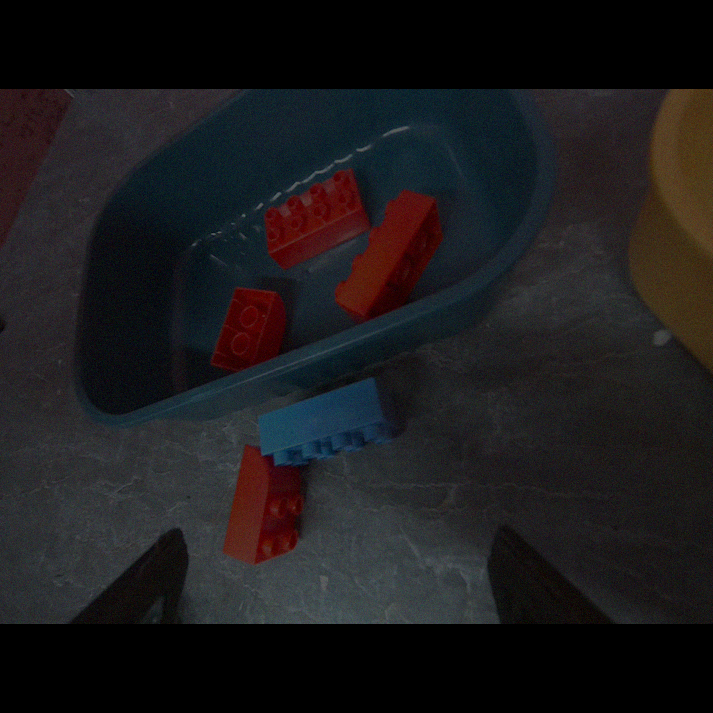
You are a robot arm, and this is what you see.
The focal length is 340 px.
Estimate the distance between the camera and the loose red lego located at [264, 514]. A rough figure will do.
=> 16 centimeters or so.
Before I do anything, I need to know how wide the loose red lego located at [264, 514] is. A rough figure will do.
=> It's about 4 centimeters across.
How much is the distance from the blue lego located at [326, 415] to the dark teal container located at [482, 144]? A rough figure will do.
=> Straight line: 14 centimeters.
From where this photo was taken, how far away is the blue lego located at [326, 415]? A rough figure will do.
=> It's roughly 16 centimeters from the lens.
